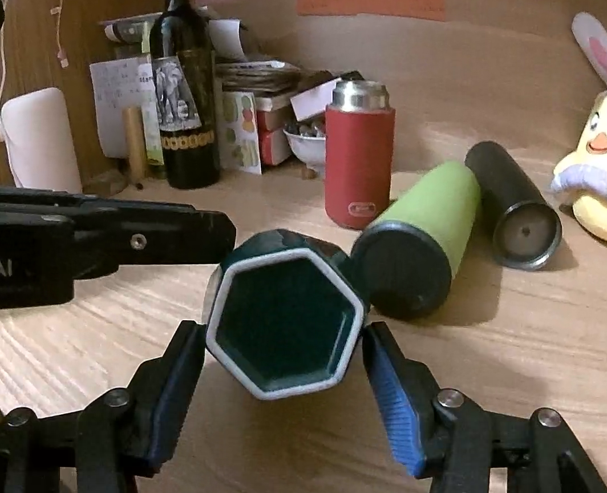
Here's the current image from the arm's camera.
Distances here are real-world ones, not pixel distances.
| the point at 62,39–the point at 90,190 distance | 23.0 centimeters. |
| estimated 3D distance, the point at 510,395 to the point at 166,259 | 18.7 centimeters. |
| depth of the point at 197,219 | 11.2 centimeters. |
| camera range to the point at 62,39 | 33.9 centimeters. |
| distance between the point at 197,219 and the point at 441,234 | 14.4 centimeters. |
